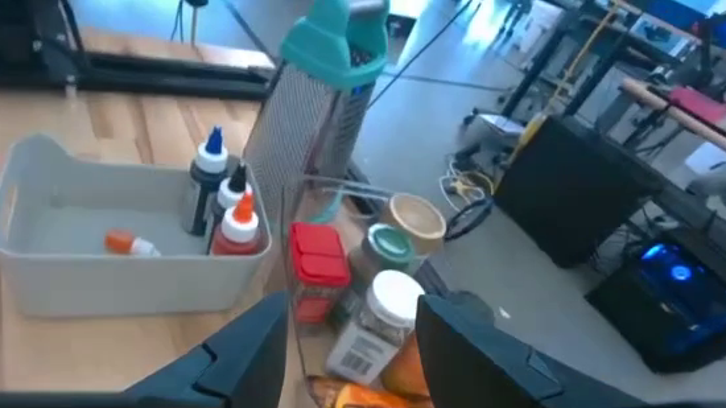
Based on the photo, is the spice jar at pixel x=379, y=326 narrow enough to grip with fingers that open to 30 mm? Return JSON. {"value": false}
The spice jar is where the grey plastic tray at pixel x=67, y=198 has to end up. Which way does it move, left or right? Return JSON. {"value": "right"}
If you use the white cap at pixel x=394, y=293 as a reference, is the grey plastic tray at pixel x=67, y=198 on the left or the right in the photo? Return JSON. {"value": "left"}
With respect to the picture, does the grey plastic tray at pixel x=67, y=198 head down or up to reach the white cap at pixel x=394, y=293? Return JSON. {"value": "down"}
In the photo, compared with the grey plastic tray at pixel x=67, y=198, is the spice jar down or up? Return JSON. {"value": "down"}
